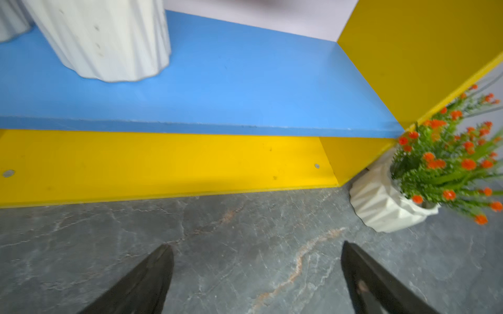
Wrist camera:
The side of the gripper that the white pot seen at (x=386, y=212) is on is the right.
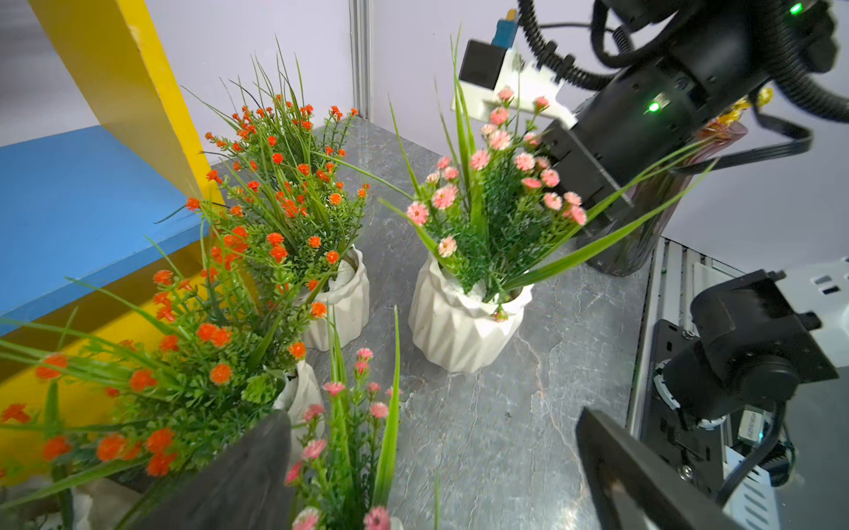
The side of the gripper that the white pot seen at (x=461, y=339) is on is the right.
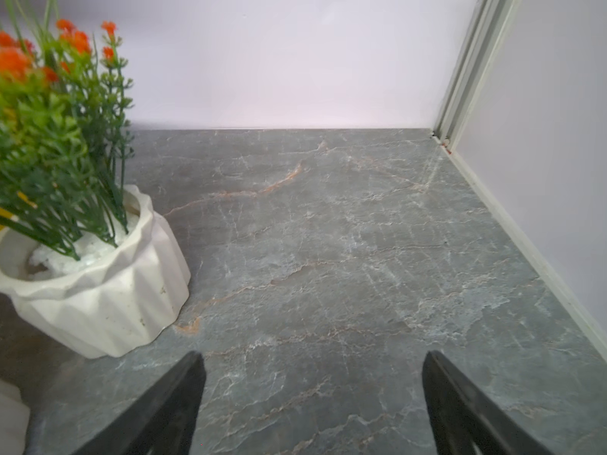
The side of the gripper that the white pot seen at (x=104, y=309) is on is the left.
